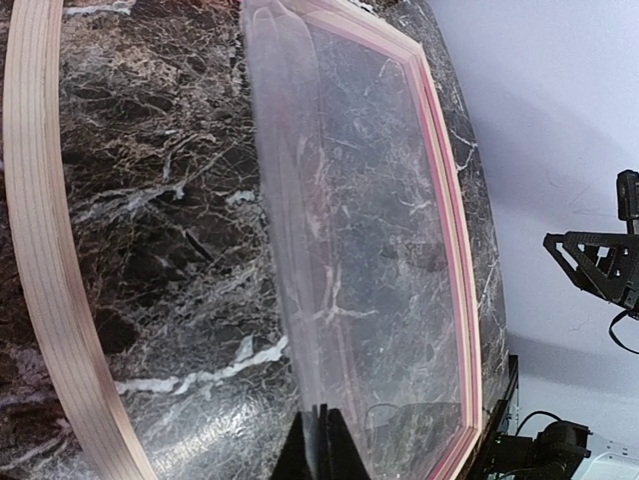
the surface at (94, 343) depth (from camera): 89 mm
Distance (the surface at (315, 253), the surface at (107, 20)): 153 mm
nearer of the surface at (107, 20) and the surface at (315, 253): the surface at (107, 20)
true distance the surface at (196, 399) to the surface at (94, 343): 52 mm
